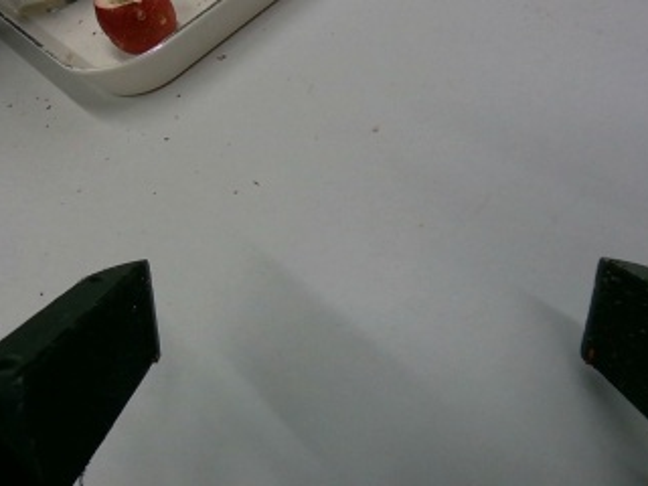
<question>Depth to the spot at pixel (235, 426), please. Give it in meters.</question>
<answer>0.11 m</answer>
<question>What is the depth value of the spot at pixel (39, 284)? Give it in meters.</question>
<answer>0.14 m</answer>
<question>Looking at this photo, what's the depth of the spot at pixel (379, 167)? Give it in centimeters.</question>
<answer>14 cm</answer>
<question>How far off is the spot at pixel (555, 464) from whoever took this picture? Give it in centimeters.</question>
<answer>9 cm</answer>
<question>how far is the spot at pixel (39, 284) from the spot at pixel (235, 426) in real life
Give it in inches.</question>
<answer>3 in</answer>
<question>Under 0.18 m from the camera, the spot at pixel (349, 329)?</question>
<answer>Yes</answer>
